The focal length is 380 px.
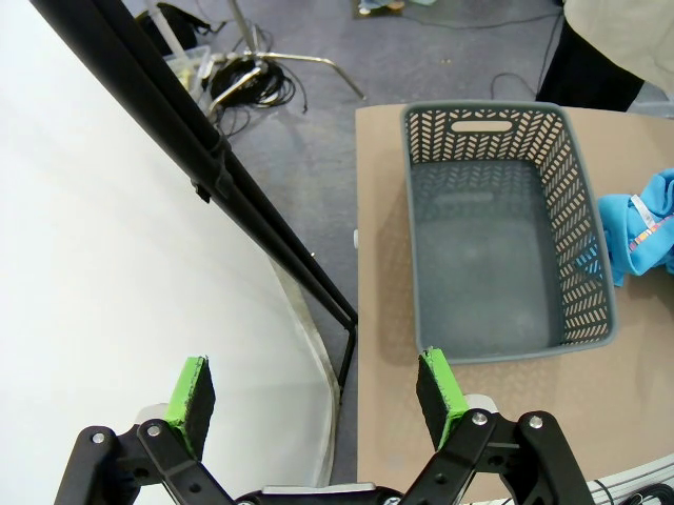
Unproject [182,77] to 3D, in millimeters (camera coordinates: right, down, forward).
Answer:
(-835, -966, 1818)

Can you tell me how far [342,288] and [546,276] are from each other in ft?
3.251

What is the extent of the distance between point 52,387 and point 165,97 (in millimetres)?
286

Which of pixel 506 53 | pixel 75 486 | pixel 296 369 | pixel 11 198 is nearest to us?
pixel 75 486

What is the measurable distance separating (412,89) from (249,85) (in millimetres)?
804

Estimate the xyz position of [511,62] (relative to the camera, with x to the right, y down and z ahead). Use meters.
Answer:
(0.899, -0.983, 1.646)

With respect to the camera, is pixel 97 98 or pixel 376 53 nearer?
pixel 97 98

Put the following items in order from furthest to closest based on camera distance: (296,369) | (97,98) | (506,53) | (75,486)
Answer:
1. (506,53)
2. (296,369)
3. (97,98)
4. (75,486)

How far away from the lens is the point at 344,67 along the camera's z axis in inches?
69.17

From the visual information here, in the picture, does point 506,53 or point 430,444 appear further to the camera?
point 506,53

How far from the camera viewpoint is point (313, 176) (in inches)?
62.44

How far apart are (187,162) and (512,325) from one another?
1.381 feet

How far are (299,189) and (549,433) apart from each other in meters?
1.538

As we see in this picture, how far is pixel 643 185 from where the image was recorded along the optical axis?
0.483 metres

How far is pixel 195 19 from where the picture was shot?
6.259 ft

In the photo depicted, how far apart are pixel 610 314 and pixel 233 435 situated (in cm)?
59.3

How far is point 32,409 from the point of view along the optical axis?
243mm

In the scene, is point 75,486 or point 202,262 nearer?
point 75,486

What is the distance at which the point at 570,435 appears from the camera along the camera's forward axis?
398 mm

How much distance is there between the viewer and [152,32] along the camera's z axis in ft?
5.573

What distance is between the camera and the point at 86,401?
314 millimetres

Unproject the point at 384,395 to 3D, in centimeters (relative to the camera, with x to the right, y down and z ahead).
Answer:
(6.2, 17.7, 45.6)

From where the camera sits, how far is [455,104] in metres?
0.429
